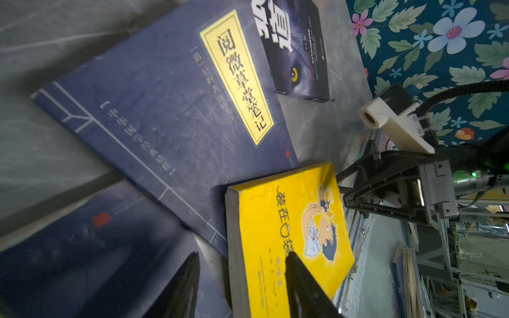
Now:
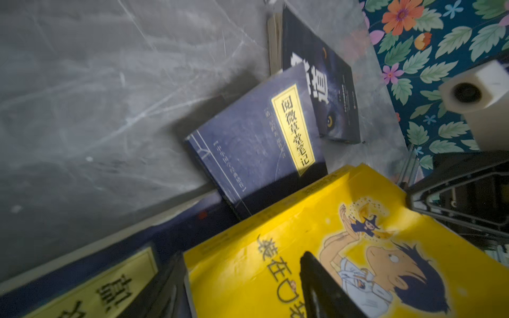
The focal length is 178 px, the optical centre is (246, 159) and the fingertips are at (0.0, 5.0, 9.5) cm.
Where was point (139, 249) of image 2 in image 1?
out of view
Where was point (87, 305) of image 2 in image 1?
out of view
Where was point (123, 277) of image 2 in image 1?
out of view
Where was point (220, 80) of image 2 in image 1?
[122, 7]
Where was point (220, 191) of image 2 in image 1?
[130, 180]
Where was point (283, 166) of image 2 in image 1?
[231, 134]
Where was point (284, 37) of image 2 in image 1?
out of view
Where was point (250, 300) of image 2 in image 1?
out of view
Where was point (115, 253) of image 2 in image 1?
out of view
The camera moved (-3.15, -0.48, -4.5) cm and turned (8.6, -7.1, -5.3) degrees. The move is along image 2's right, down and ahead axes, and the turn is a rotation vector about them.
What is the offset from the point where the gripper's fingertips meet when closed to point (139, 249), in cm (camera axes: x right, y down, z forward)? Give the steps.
Match in image 1: out of view, so can't triangulate
Depth by eye ≈ 11.2 cm
Right of the camera ≈ -6.7 cm
Down from the camera ≈ 5.3 cm
Offset = (right, down, depth) - fingertips = (-6.7, 5.3, 11.2) - (0.0, 5.0, 9.5) = (-6.7, 0.3, 1.7) cm
Is that point where the fingertips would close? no
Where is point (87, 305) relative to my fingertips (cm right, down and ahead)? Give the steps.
Match in image 1: out of view, so can't triangulate
Depth by eye ≈ 9.4 cm
Right of the camera ≈ -8.4 cm
Down from the camera ≈ 7.3 cm
Offset = (right, down, depth) - fingertips = (-8.4, 7.3, 9.4) - (0.0, 5.0, 9.5) = (-8.4, 2.3, -0.1) cm
Is that point where the fingertips would close? no
